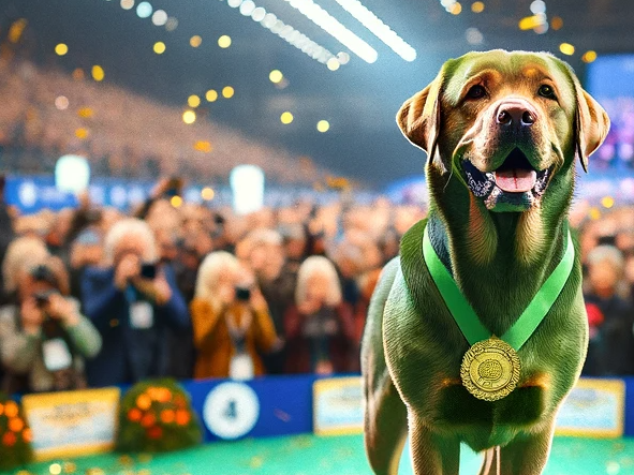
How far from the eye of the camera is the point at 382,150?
732 inches

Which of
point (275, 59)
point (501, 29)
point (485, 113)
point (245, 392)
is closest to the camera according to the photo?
point (485, 113)

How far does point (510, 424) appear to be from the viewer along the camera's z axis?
82.7 inches

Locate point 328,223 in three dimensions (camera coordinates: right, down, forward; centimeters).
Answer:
(17, -15, 1120)

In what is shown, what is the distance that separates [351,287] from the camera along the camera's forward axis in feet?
28.9

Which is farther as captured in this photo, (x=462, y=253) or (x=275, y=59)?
(x=275, y=59)

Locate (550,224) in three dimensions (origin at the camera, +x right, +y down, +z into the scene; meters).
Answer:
(0.50, -0.03, 2.03)

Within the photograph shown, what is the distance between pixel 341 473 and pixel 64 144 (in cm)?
787

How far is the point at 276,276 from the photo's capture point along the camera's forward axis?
8.77 m

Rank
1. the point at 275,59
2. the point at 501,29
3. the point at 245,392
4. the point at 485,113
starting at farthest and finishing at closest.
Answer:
the point at 501,29 → the point at 275,59 → the point at 245,392 → the point at 485,113

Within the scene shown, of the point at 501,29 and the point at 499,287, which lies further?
the point at 501,29

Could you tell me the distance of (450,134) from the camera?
201 centimetres

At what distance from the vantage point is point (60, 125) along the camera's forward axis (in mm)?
13650

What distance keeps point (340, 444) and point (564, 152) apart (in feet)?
21.0

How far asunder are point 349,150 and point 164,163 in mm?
4173

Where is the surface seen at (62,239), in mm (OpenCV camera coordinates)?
(-2188, 28, 9215)

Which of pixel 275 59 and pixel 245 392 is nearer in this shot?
pixel 245 392

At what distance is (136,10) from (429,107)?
12.9m

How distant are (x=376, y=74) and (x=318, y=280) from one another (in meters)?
11.0

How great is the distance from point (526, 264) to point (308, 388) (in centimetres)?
664

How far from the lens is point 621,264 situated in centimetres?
826

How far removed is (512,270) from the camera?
2031 millimetres

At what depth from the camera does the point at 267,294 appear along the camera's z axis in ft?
28.5
